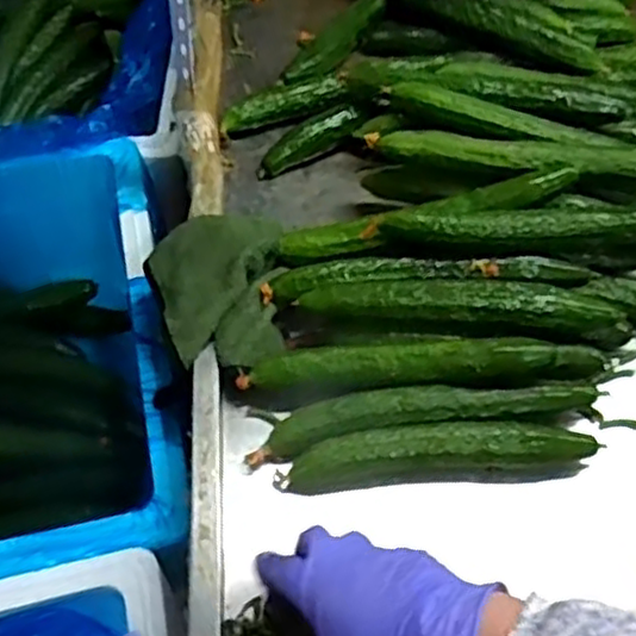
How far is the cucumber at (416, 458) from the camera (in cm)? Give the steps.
Endpoints: (292, 464), (599, 444)
True size ≈ 22.2 cm
Size in the image = √((599 − 292)² + (464 − 444)²) = 308 px
Focal length ≈ 790 px
Distance = focal length × true size / size in the image = 790 × 22.2 / 308 = 56.9 cm
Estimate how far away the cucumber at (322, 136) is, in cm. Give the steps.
Endpoints: (259, 167), (371, 111)
True size ≈ 12.0 cm
Size in the image = √((371 − 259)² + (167 − 111)²) = 125 px
Distance = focal length × true size / size in the image = 790 × 12.0 / 125 = 75.8 cm
